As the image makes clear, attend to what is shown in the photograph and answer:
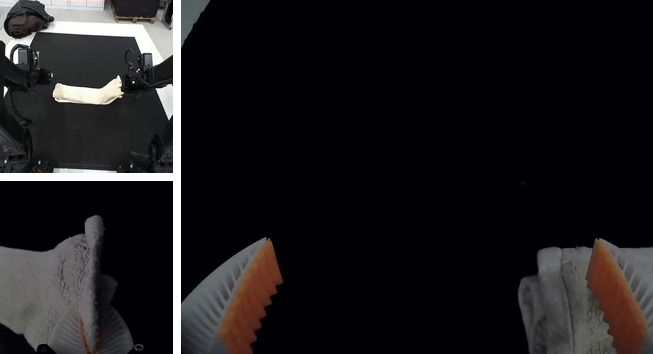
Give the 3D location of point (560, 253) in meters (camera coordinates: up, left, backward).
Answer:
(-0.034, -0.061, -0.191)

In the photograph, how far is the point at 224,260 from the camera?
218mm

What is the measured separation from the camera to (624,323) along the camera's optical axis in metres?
0.091

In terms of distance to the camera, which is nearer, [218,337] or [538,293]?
[218,337]

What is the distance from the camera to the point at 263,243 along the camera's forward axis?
0.113m

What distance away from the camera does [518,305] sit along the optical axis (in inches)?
8.56

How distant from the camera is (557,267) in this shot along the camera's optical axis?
18.5 centimetres

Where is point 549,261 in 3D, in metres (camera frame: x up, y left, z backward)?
(-0.038, -0.054, -0.189)

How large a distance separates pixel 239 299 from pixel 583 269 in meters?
0.156

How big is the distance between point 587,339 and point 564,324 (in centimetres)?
1.4

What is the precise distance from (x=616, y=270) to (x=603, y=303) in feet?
0.045

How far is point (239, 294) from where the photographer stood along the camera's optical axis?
0.093 meters

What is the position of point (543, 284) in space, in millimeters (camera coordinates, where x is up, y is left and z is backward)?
(-47, -49, -178)

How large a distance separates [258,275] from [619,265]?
104 mm

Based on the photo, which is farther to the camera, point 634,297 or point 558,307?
point 558,307

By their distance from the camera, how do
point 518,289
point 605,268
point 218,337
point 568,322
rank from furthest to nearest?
point 518,289
point 568,322
point 605,268
point 218,337

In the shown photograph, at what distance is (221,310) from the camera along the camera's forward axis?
86mm

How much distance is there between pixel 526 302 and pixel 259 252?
139mm

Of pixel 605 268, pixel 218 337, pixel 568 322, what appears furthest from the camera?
pixel 568 322

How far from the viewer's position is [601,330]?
16.2 cm

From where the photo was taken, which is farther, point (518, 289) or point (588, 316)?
point (518, 289)

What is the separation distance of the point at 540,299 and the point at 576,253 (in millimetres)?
31

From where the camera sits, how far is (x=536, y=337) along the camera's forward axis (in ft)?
0.589
